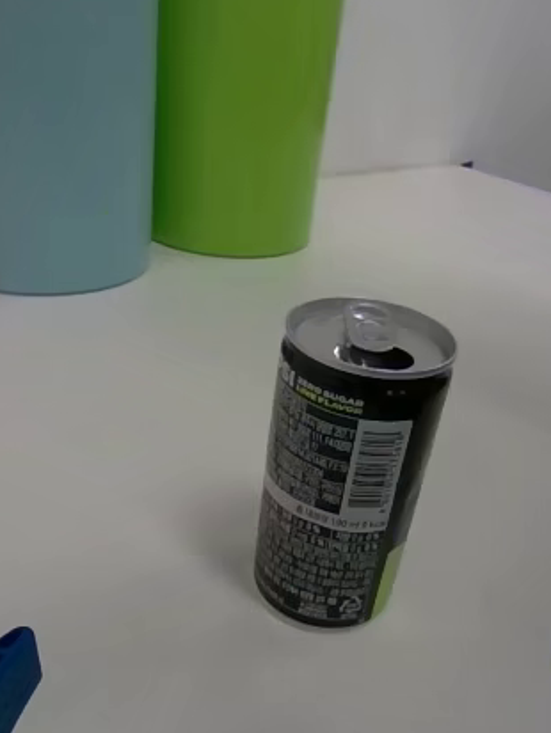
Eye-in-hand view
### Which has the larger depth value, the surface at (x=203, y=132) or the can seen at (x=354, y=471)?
surface at (x=203, y=132)

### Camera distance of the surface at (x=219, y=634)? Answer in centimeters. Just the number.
23.0

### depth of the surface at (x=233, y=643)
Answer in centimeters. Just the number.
22.6

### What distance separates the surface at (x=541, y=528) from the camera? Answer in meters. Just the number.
0.296

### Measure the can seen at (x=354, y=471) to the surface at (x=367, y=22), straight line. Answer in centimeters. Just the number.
70.7

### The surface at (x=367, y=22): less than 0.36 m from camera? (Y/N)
N

